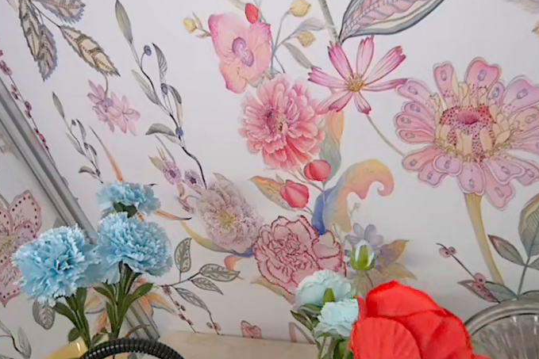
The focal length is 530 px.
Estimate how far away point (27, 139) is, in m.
0.900
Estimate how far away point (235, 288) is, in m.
0.844
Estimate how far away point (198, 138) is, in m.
0.703
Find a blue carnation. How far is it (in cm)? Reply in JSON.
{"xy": [133, 242], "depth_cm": 46.5}
